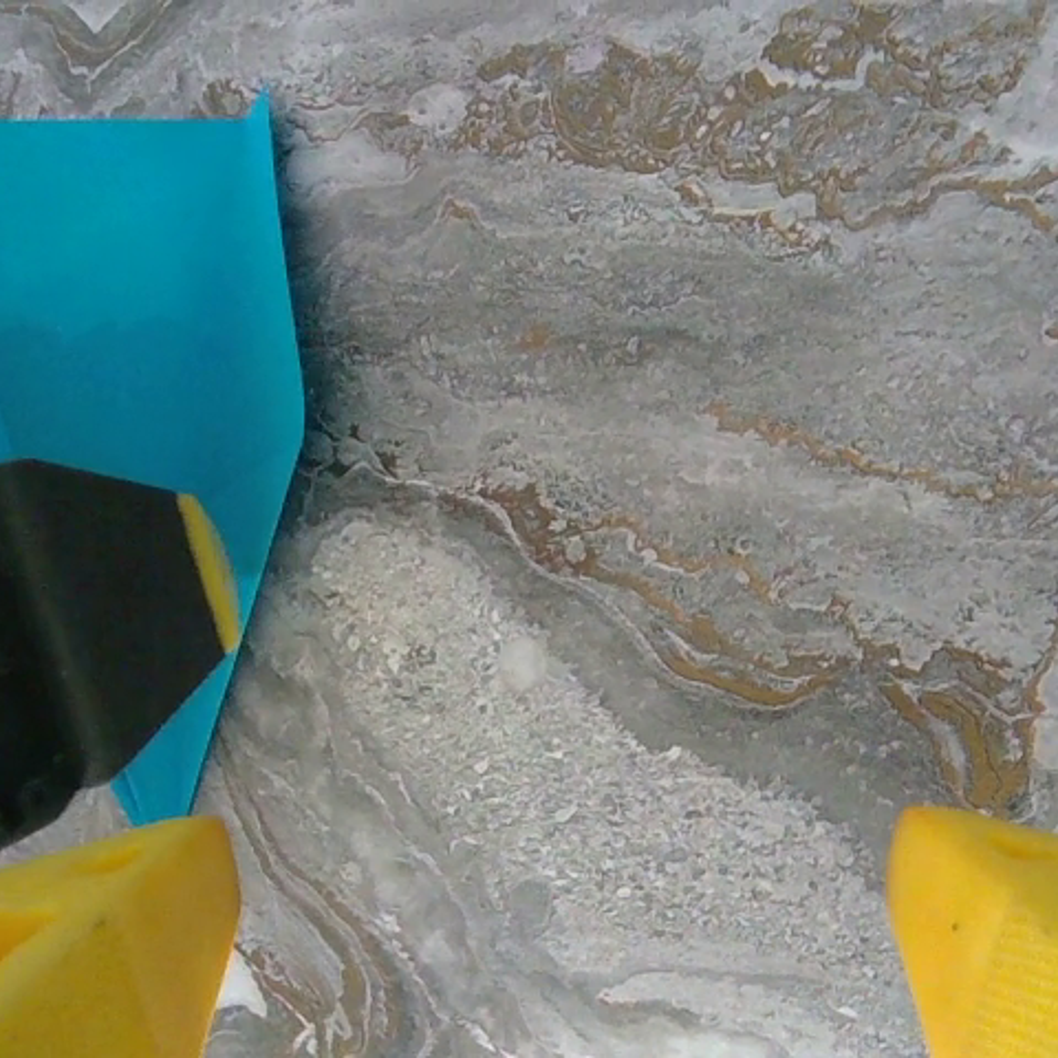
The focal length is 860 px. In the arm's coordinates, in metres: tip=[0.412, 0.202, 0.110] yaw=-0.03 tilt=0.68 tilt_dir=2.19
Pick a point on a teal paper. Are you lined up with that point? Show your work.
Teal paper: pixel (122, 347)
Where the gripper would land, going straight down: (759, 736)
Error right in the picture: about -0.160 m
Error up in the picture: about 0.097 m
Picture right, in the arm's axes = (cos(yaw), sin(yaw)) = (cos(-0.03), sin(-0.03)) = (1.000, -0.030)
Picture up, in the arm's axes = (-sin(yaw), cos(yaw)) = (0.030, 1.000)
Move = error right * picture right + error up * picture up = -0.160 * (1.000, -0.030) + 0.097 * (0.030, 1.000) = (-0.157, 0.102) m
Target = tip + move = (0.412, 0.202) + (-0.157, 0.102) = (0.255, 0.304) m
Length of the move = sqrt((-0.157)^2 + 0.102^2) = 0.187 m
Lined up (within 0.02 m)? 0.187 >= 0.02, so no
